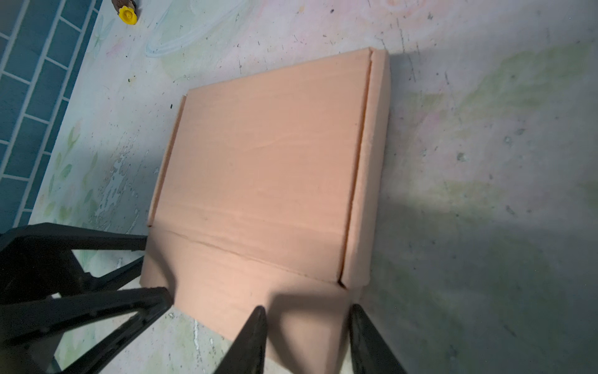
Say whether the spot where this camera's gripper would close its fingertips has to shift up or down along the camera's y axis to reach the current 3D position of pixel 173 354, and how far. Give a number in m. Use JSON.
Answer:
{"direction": "down", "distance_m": 0.078}

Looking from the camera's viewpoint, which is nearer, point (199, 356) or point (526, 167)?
point (526, 167)

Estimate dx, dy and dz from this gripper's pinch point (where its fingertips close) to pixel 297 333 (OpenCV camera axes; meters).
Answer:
(-0.002, 0.008, 0.001)

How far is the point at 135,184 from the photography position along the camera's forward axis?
26.3 centimetres

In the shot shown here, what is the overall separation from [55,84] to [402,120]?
751 millimetres

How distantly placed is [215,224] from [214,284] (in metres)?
0.03

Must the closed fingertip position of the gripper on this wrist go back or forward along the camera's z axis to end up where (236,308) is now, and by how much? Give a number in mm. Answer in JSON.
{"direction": "forward", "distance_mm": 18}

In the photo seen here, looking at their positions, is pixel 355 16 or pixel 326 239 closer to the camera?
pixel 326 239

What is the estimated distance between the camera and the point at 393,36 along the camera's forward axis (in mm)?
141

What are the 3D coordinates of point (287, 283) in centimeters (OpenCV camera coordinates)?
(-0.8, 3.9, 10.1)

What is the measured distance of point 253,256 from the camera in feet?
0.37

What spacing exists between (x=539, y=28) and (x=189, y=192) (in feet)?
0.70

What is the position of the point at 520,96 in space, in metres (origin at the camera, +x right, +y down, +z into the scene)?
(0.107, -0.047, 0.105)

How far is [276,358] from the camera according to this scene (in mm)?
97

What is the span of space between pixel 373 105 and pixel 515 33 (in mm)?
87

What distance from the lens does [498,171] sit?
0.10 metres

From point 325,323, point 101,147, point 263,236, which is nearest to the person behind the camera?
point 325,323

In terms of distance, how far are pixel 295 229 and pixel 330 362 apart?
5.3cm

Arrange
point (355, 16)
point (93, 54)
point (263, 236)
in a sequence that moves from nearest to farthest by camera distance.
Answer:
point (263, 236), point (355, 16), point (93, 54)

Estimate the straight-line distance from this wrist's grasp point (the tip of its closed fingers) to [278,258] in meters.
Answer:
0.03

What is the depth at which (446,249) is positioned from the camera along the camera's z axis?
0.352 feet

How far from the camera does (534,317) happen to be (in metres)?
0.09

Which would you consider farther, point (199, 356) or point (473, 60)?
point (199, 356)

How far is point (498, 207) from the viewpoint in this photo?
101 mm

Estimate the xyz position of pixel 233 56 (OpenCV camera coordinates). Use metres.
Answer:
(-0.073, -0.135, 0.218)

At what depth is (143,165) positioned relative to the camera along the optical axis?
0.859 ft

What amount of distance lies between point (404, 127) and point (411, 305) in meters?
0.09
